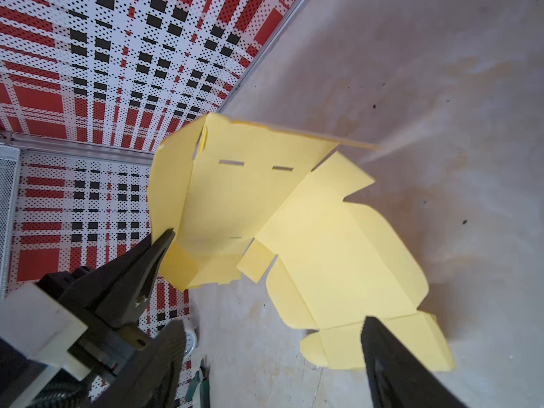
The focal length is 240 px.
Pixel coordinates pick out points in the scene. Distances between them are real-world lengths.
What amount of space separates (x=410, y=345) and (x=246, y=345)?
1.040 feet

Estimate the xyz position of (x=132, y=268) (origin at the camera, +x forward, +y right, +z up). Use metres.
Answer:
(0.195, -0.115, -0.050)

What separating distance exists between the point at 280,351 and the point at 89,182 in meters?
0.670

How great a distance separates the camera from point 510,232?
0.549 feet

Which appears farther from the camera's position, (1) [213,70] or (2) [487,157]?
(1) [213,70]

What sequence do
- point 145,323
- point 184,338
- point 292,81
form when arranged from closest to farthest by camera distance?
point 184,338 → point 292,81 → point 145,323

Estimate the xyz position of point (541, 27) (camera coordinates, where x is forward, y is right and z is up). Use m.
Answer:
(0.158, 0.181, 0.111)

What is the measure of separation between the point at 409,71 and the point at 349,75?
0.070 m

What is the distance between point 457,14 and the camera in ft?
0.639

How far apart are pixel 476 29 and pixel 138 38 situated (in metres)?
0.485

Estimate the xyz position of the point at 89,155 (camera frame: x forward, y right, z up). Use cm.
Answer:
(66.7, -52.1, 13.1)

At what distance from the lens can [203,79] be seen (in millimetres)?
534

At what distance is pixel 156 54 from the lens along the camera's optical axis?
17.80 inches

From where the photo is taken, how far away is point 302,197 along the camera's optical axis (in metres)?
0.239

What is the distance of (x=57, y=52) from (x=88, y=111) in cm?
16.4

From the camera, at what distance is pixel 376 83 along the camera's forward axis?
0.250m

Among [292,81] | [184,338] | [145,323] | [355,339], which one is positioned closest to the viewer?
[184,338]

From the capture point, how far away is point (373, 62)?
0.831ft

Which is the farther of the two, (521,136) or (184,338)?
(521,136)

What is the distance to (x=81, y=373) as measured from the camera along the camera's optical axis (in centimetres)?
17.2

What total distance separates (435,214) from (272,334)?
0.287m

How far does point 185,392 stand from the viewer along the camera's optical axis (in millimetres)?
678

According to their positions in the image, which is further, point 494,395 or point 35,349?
point 494,395
